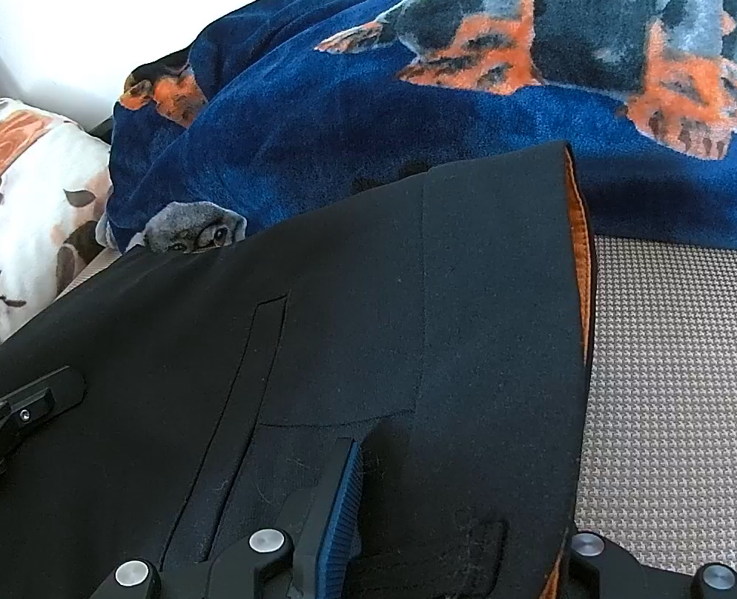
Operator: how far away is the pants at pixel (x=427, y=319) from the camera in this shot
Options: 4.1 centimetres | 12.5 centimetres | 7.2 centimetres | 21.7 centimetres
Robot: 12.5 centimetres
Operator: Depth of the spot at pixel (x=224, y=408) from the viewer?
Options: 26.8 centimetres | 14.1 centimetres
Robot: 14.1 centimetres
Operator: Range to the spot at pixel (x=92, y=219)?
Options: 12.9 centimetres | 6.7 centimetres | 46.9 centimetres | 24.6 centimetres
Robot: 46.9 centimetres
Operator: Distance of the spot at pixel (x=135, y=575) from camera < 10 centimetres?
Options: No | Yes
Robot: Yes
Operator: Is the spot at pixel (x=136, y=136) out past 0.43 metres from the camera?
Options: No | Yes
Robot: No
